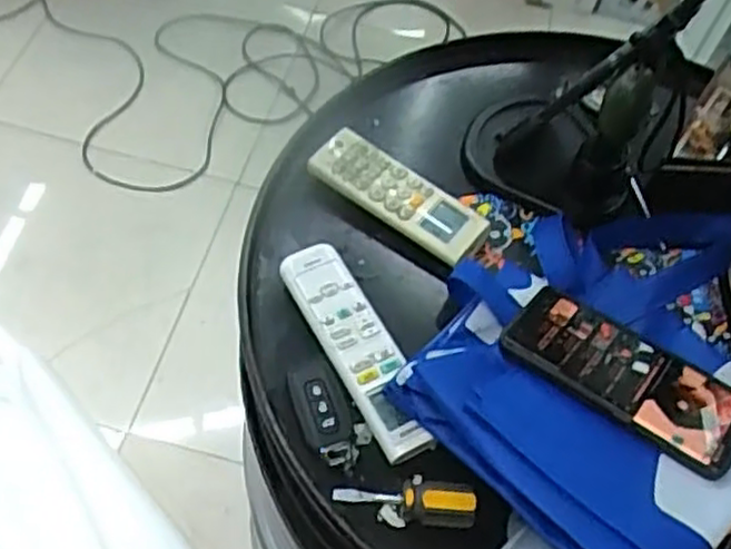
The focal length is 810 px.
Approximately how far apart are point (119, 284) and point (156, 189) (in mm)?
237

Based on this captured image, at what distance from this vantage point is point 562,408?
0.538 metres

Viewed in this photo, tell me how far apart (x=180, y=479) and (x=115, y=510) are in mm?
142

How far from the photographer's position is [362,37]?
1.905 m

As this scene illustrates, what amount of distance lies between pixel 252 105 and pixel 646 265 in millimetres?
1515

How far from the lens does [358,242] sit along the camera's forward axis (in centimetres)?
65.9

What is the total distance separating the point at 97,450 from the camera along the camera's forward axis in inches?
60.18

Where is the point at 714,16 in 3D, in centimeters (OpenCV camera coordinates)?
(76.9, -56.8, 180.5)

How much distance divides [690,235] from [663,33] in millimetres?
187

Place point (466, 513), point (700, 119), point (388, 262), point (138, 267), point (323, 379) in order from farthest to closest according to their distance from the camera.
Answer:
point (138, 267) > point (700, 119) > point (388, 262) > point (323, 379) > point (466, 513)

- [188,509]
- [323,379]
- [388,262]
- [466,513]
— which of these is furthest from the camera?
[188,509]

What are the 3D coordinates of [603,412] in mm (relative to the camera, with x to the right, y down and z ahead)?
(157, 91, 532)

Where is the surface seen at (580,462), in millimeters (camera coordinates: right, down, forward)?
(134, 117, 500)

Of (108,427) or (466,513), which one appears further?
(108,427)

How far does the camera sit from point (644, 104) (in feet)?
1.950

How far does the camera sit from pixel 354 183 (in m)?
0.654

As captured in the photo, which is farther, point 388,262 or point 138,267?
point 138,267

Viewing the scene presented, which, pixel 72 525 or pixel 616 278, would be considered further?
pixel 72 525

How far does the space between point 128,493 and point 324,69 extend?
1.049m

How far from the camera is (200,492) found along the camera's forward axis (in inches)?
58.53

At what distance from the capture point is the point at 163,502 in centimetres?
149.5

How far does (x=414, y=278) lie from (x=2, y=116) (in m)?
1.501

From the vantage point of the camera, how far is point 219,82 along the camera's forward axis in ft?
6.484
